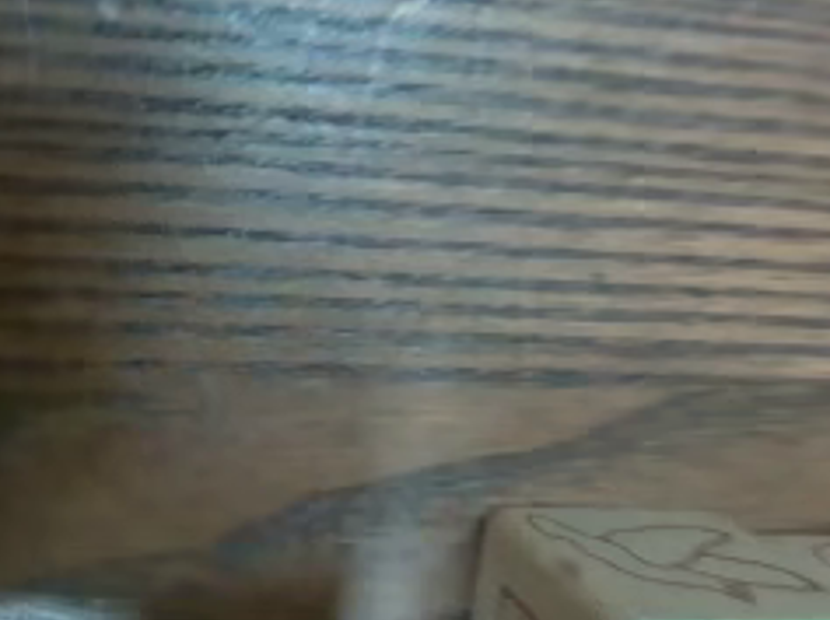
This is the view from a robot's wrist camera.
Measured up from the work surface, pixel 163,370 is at zero centimetres.
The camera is eleven centimetres above the work surface.
